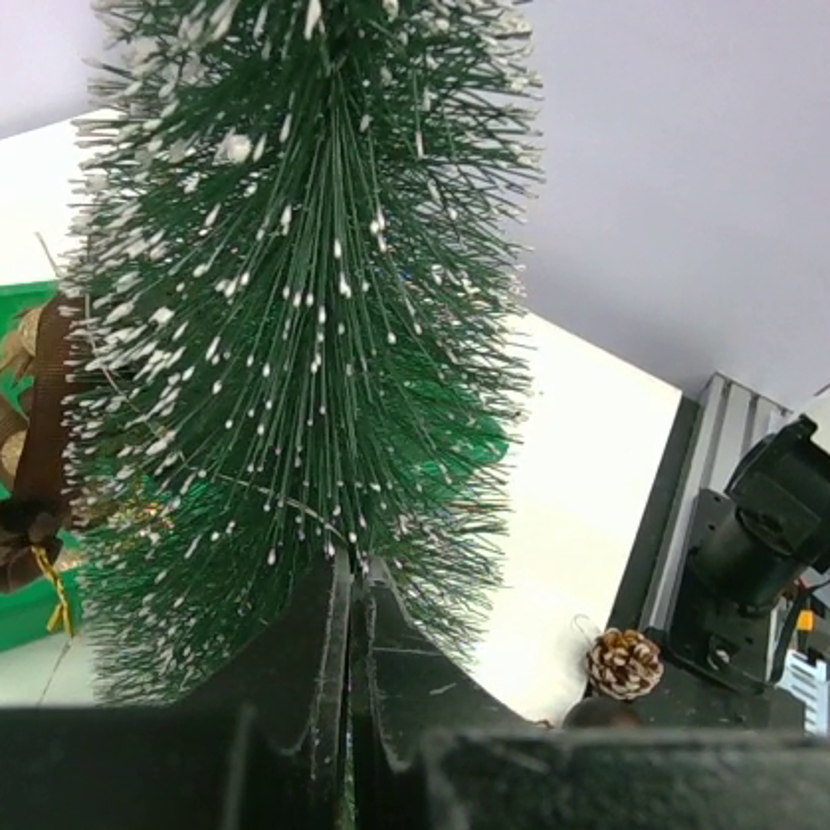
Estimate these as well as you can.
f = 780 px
Query: Does the brown pine cone located at x=624, y=664 have a width larger than 1.8 centimetres? True or false?
Result: True.
Query: How far do you reckon the brown pine cone located at x=624, y=664 is from the tree located at x=308, y=169? Answer in a sentence.
Result: It's about 43.5 centimetres.
Query: Which is nearer in depth, the brown pine cone located at x=624, y=664 or the tree? Answer in a sentence.
Result: That would be the tree.
